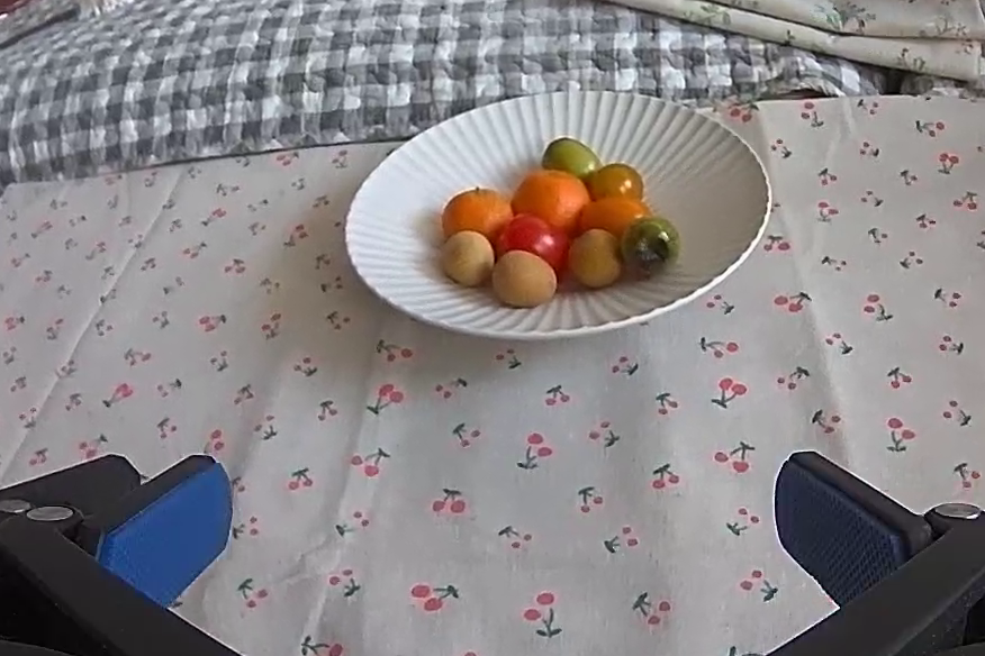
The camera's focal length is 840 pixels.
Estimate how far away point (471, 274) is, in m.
0.401
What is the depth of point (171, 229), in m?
0.529
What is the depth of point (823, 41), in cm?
52.0
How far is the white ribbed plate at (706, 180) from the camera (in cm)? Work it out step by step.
Actual span ≈ 21.2 cm
Edge pixels: (348, 243), (768, 186)
Span in the image = √((768 - 348)² + (243 - 186)²) = 424 px
Depth = focal length × actual span / span in the image = 840 × 21.2 / 424 = 42.0 cm
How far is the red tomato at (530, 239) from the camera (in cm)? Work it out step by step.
Actual span ≈ 3.3 cm
Edge pixels: (501, 230), (567, 251)
Span in the image = √((567 - 501)² + (251 - 230)²) = 69 px
Depth = focal length × actual span / span in the image = 840 × 3.3 / 69 = 40.2 cm
